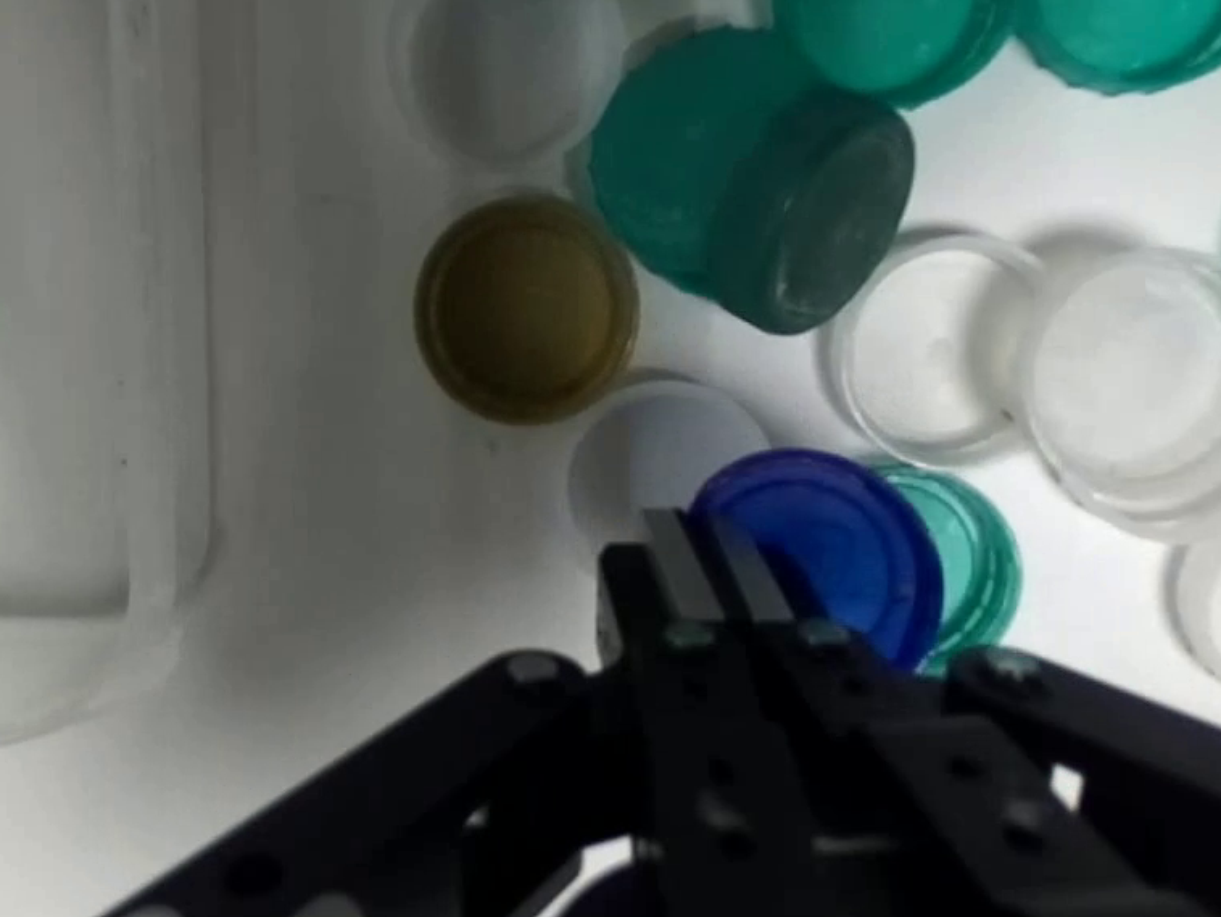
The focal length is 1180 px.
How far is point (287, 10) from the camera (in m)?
0.213
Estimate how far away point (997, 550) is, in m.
0.213
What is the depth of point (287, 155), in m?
0.217
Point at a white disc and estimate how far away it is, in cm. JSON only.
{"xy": [654, 440], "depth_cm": 21.8}
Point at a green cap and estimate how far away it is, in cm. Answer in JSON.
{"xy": [970, 560], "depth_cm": 21.3}
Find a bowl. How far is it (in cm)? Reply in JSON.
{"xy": [155, 239], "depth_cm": 22.1}
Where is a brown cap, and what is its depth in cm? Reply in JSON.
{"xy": [525, 308], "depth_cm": 21.4}
